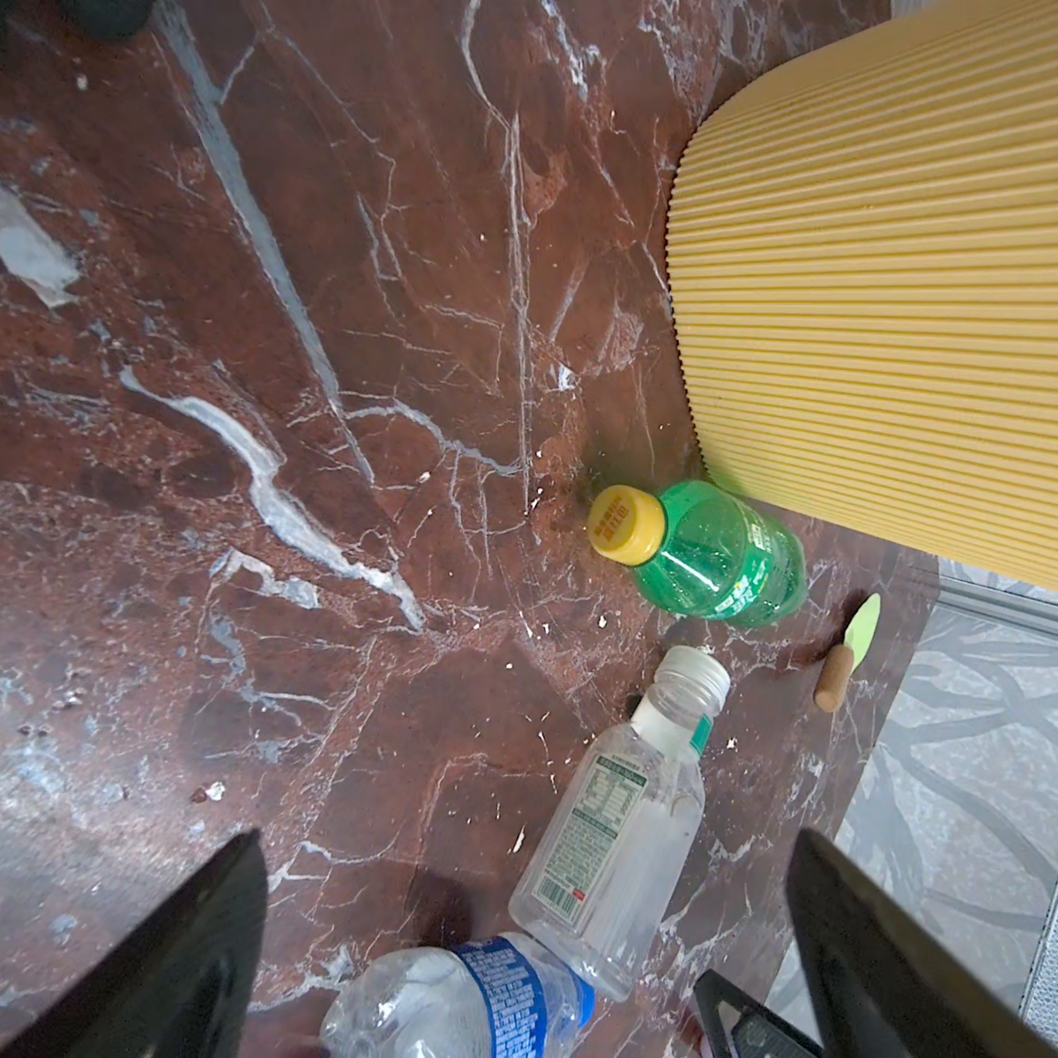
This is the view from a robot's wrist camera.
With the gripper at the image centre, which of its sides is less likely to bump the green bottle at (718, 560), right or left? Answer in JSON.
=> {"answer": "left"}
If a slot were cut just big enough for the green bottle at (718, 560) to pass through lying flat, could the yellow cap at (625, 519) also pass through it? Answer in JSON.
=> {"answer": "yes"}
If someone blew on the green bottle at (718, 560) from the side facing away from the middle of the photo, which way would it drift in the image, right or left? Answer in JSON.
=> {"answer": "left"}
